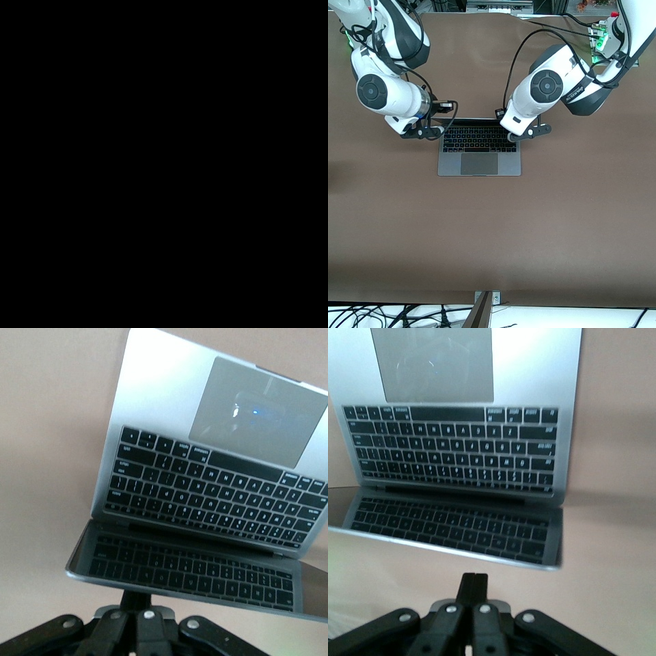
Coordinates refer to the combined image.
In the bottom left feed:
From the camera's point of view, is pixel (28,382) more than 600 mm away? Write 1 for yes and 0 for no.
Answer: 0
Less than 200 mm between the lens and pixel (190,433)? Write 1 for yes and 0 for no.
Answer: 0
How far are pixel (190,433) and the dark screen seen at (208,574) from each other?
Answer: around 146 mm
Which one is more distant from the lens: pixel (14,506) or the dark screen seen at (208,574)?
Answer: pixel (14,506)
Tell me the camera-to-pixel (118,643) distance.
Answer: around 95 mm
